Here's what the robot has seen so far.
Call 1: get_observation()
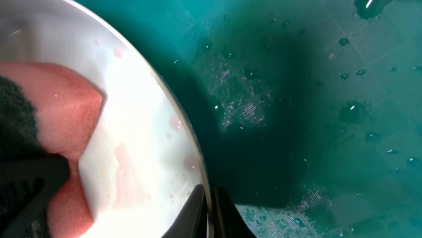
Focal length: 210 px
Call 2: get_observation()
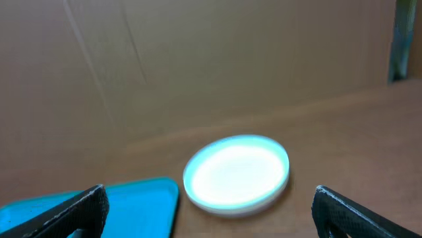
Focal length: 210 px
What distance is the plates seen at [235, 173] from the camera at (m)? ~0.393 m
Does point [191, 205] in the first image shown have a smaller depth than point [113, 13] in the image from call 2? Yes
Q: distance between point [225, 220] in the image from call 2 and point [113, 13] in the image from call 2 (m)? ~0.546 m
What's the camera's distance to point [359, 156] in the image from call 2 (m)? ~0.362 m
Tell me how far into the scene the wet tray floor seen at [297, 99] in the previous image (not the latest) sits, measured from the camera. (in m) ~0.079 m
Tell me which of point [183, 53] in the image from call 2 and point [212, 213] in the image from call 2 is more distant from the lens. Point [183, 53] in the image from call 2
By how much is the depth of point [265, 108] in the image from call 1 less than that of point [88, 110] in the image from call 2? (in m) 0.556 m
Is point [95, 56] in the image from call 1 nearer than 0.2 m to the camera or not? Yes
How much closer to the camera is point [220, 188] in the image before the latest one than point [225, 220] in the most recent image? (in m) 0.227 m
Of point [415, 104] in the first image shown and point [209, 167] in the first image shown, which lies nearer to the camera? Point [415, 104] in the first image shown
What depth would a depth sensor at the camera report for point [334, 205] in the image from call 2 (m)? ~0.078 m
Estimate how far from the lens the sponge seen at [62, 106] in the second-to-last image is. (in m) ~0.094 m
